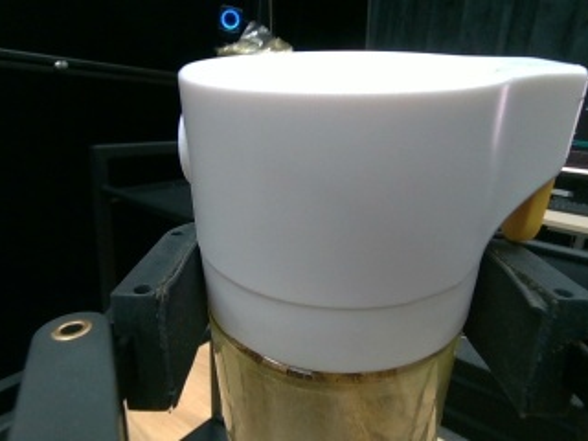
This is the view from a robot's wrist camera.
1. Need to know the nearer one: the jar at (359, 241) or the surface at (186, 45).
the jar at (359, 241)
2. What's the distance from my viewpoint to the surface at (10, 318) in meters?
approximately 0.935 meters
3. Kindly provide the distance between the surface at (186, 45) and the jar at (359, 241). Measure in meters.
approximately 1.194 meters
